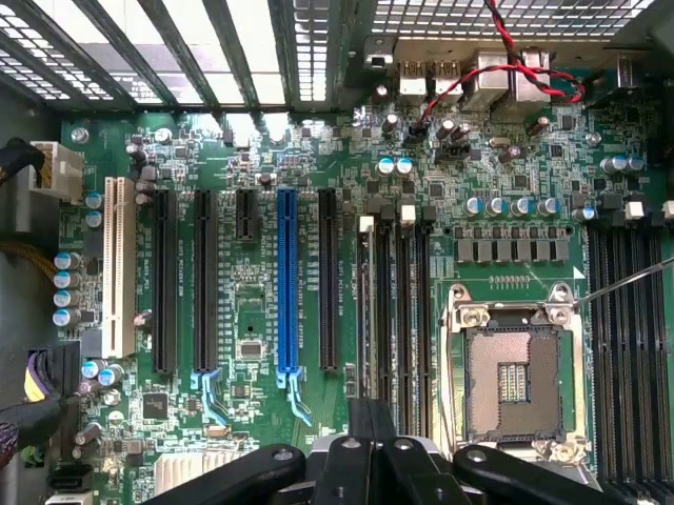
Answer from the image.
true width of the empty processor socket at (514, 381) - 0.049 metres
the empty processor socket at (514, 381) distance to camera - 0.216 metres
